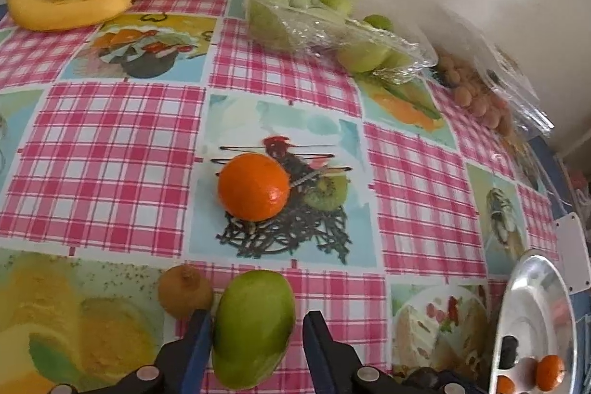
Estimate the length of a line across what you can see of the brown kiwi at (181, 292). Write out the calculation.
Actual size ≈ 2.6 cm
Edge pixels: (159, 304), (209, 279)
Size in the image = √((209 - 159)² + (304 - 279)²) = 56 px
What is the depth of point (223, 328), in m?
0.115
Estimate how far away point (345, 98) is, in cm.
21.7
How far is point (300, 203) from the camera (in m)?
0.178
